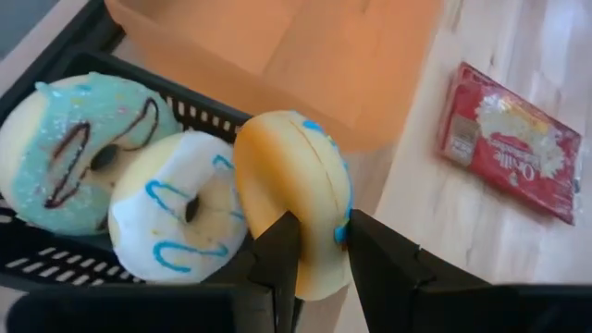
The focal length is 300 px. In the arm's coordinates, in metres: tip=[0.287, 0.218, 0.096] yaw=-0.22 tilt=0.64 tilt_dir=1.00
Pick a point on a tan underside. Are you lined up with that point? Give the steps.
Tan underside: pixel (288, 208)
Going straight down, the gripper lands at: (325, 221)
Offset right in the image ≈ -0.014 m
Offset up in the image ≈ 0.004 m
Image right, in the arm's axes = (cos(yaw), sin(yaw)) = (cos(-0.22), sin(-0.22)) = (0.976, -0.218)
Image up, in the arm's axes = (-sin(yaw), cos(yaw)) = (0.218, 0.976)
Move = offset right * image right + offset up * image up = -0.014 * (0.976, -0.218) + 0.004 * (0.218, 0.976) = (-0.013, 0.007) m
Target = tip + move = (0.287, 0.218) + (-0.013, 0.007) = (0.274, 0.225) m
Length of the move = sqrt((-0.013)^2 + 0.007^2) = 0.015 m
Lined up (within 0.02 m)? 0.015 < 0.02, so yes
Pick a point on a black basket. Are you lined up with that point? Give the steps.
Black basket: pixel (93, 269)
Going straight down, the gripper lands at: (325, 221)
Offset right in the image ≈ -0.098 m
Offset up in the image ≈ -0.021 m
Image right, in the arm's axes = (cos(yaw), sin(yaw)) = (cos(-0.22), sin(-0.22)) = (0.976, -0.218)
Image up, in the arm's axes = (-sin(yaw), cos(yaw)) = (0.218, 0.976)
Move = offset right * image right + offset up * image up = -0.098 * (0.976, -0.218) + (-0.021) * (0.218, 0.976) = (-0.100, 0.001) m
Target = tip + move = (0.287, 0.218) + (-0.100, 0.001) = (0.187, 0.219) m
Length of the move = sqrt((-0.100)^2 + 0.001^2) = 0.100 m
Lined up (within 0.02 m)? 0.100 >= 0.02, so no
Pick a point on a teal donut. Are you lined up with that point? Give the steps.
Teal donut: pixel (69, 149)
Going straight down, the gripper lands at: (325, 221)
Offset right in the image ≈ -0.100 m
Offset up in the image ≈ 0.030 m
Image right, in the arm's axes = (cos(yaw), sin(yaw)) = (cos(-0.22), sin(-0.22)) = (0.976, -0.218)
Image up, in the arm's axes = (-sin(yaw), cos(yaw)) = (0.218, 0.976)
Move = offset right * image right + offset up * image up = -0.100 * (0.976, -0.218) + 0.030 * (0.218, 0.976) = (-0.091, 0.051) m
Target = tip + move = (0.287, 0.218) + (-0.091, 0.051) = (0.196, 0.269) m
Length of the move = sqrt((-0.091)^2 + 0.051^2) = 0.104 m
Lined up (within 0.02 m)? 0.104 >= 0.02, so no
